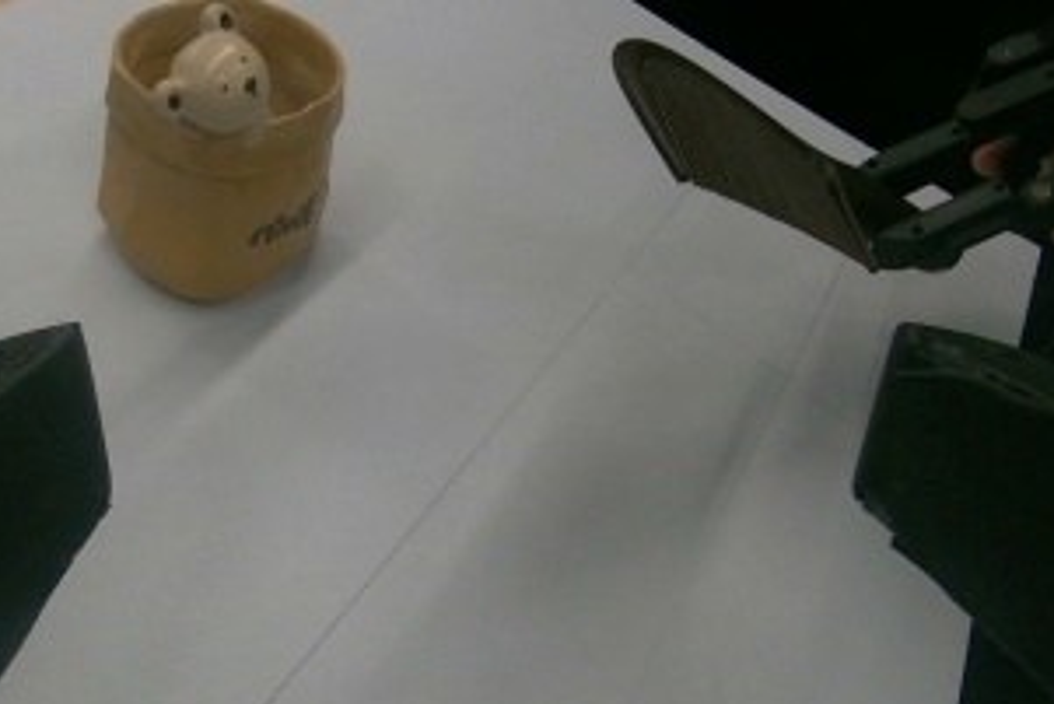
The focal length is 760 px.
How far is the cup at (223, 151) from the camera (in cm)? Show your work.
True size: about 7.4 cm
Edge pixels: (106, 143), (329, 159)
Size in the image = sqrt((329 - 106)^2 + (159 - 143)^2) = 224 px
Depth = focal length * true size / size in the image = 760 * 7.4 / 224 = 25.1 cm
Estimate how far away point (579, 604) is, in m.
0.263
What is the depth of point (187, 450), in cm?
25.5
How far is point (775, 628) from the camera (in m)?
0.280
